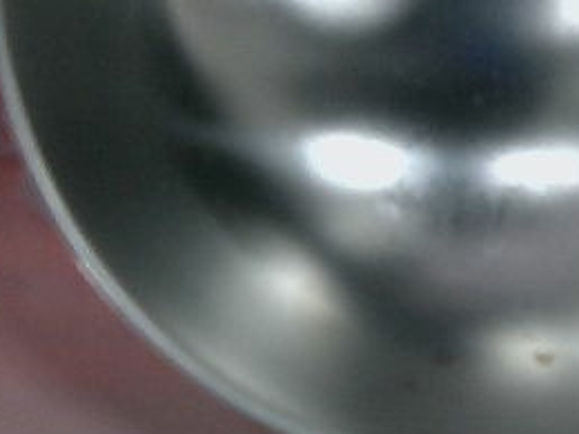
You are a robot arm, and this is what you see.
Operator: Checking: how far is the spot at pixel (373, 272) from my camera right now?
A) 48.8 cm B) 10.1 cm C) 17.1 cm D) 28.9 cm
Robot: B
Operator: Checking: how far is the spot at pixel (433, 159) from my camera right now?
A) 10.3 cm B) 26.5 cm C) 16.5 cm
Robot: A
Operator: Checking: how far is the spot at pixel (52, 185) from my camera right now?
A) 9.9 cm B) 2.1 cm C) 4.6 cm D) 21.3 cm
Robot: A
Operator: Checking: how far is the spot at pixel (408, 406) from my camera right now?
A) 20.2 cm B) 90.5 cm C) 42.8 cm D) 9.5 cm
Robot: D
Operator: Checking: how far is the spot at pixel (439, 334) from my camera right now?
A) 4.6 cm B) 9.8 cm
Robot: B
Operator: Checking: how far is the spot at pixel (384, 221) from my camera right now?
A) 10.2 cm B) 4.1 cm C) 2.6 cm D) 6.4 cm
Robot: A
